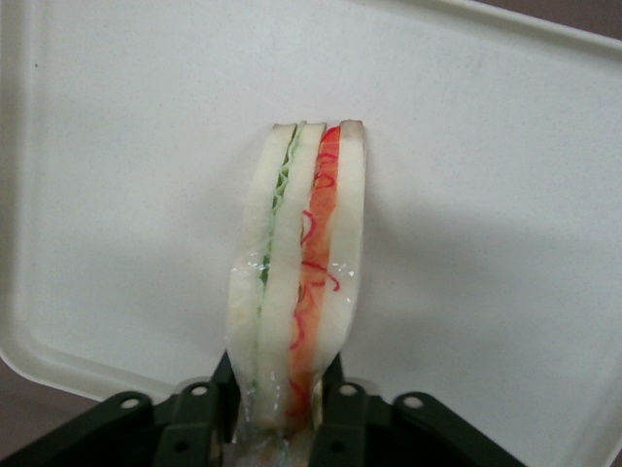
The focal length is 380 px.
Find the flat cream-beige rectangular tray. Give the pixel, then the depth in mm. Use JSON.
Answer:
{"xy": [505, 194], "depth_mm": 191}

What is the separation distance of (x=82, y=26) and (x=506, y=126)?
0.717 ft

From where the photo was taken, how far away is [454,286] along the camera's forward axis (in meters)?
0.21

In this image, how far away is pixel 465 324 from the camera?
21.1cm

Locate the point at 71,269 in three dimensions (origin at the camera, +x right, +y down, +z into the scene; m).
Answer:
(-0.148, 0.019, 0.228)

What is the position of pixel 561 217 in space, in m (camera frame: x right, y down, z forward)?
(0.127, -0.011, 0.192)

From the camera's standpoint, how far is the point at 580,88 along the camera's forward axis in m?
0.18

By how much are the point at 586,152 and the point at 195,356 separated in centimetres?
24.3

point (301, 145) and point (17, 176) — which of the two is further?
point (17, 176)

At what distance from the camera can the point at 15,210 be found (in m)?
0.22

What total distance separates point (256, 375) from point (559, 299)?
17.1 cm

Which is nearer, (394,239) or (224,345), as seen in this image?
(394,239)

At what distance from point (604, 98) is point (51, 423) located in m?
0.38

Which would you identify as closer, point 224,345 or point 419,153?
point 419,153

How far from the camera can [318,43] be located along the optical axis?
0.18 meters

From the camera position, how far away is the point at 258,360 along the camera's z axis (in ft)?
0.41

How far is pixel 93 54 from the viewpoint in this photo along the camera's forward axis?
0.19 metres

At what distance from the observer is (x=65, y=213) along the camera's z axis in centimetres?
21.9
